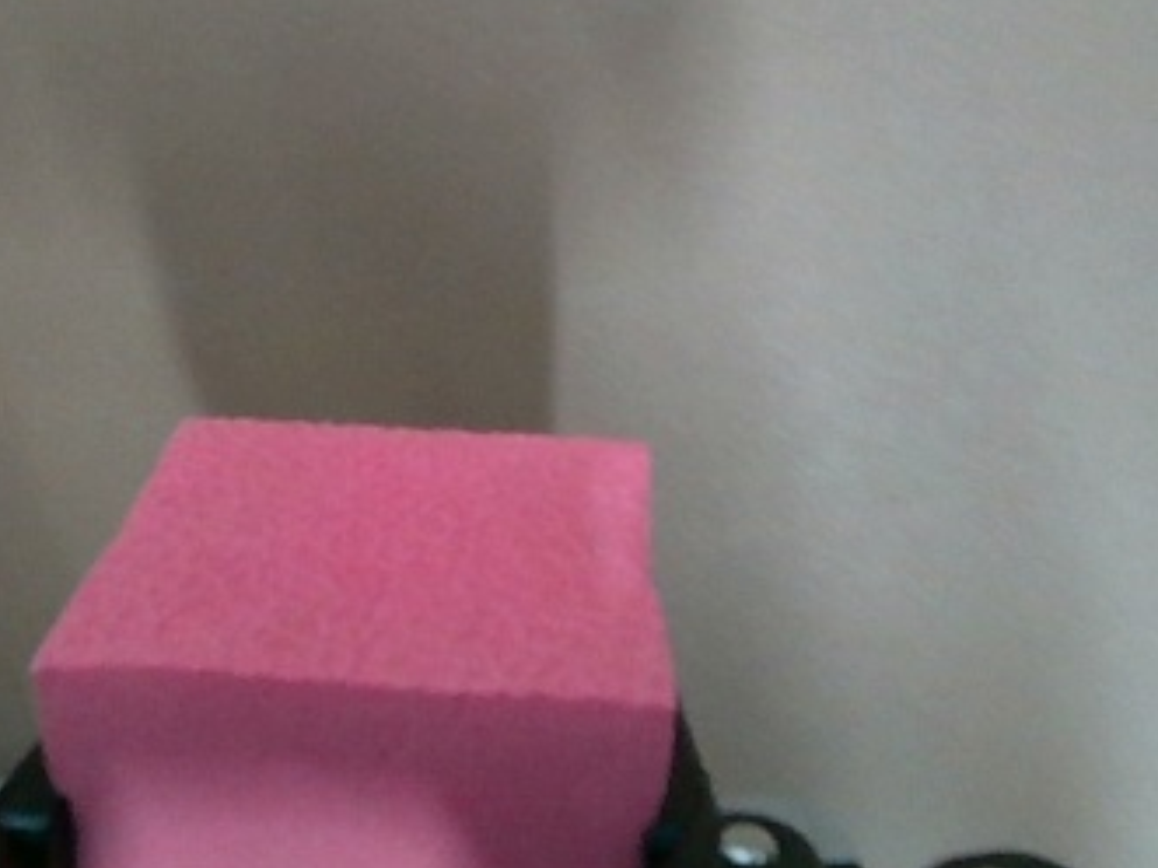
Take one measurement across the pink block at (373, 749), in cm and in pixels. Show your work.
Real span ≈ 5.8 cm
Edge pixels: (50, 749), (669, 749)
Apparent span = 669 - 50 = 619 px
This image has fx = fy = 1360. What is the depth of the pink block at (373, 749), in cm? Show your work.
Distance = focal length · real span / apparent span = 1360 · 5.8 / 619 = 12.7 cm
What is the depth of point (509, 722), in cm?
12.2
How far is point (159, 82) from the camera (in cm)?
23.8
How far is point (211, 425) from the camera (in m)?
0.176
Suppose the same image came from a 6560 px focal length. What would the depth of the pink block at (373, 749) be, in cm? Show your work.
Distance = focal length · real span / apparent span = 6560 · 5.8 / 619 = 61.5 cm
